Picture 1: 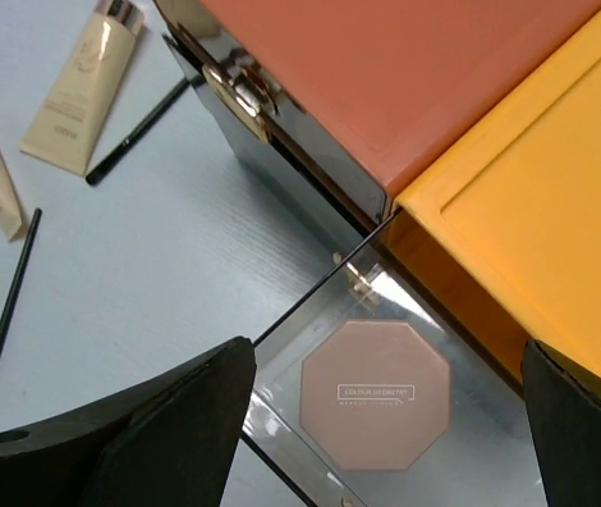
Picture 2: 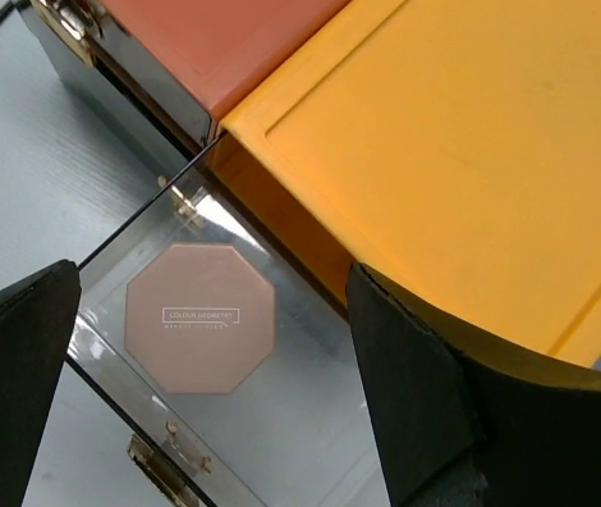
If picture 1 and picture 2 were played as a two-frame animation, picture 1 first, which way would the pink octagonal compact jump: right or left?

Left

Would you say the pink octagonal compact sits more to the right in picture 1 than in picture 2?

Yes

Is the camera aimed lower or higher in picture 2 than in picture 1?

Lower

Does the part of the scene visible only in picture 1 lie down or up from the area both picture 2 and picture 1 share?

Up

